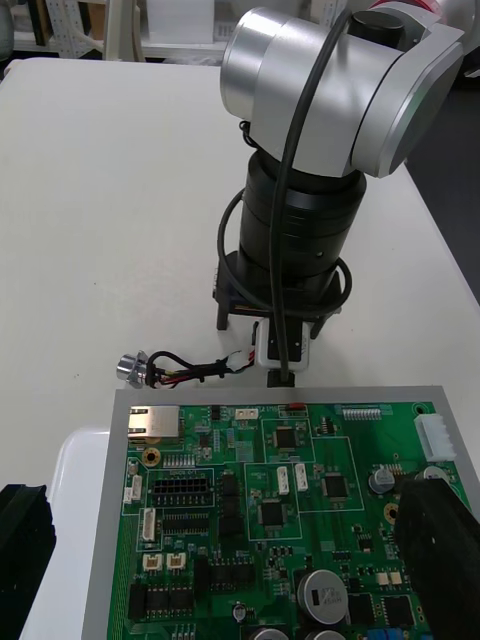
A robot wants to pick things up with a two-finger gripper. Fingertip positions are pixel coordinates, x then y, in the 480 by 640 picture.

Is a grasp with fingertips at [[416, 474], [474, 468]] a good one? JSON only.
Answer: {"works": false, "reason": "slips"}

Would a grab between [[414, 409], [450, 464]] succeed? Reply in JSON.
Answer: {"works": false, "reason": "slips"}

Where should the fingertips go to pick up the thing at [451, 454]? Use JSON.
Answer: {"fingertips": [[403, 443], [461, 435]]}

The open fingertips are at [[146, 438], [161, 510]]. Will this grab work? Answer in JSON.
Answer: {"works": false, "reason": "finger_hits_object"}

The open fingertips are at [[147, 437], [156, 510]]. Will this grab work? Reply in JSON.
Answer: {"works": false, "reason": "finger_hits_object"}

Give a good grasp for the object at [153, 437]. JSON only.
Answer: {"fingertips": [[150, 466], [160, 394]]}

